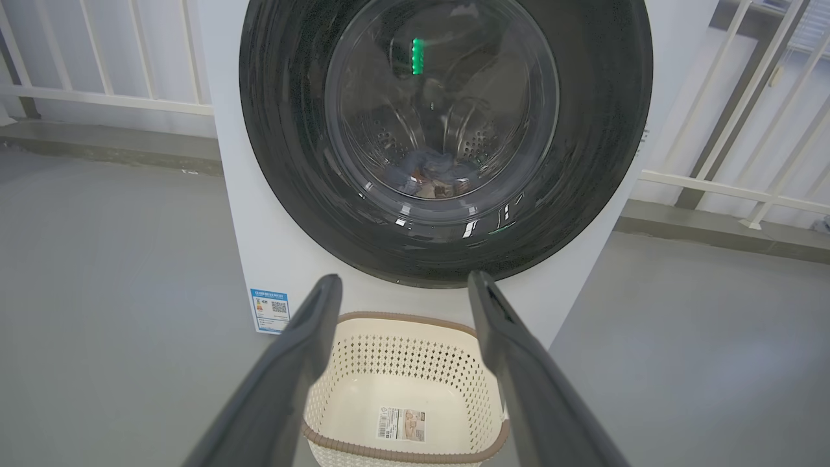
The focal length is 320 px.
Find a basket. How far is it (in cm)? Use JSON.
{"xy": [404, 410], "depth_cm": 52.6}
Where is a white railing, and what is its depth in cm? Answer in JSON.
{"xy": [93, 98], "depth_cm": 111.3}
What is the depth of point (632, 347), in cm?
72.6
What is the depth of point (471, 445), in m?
0.476
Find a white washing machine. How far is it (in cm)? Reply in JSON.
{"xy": [430, 120], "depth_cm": 42.8}
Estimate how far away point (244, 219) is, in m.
0.481
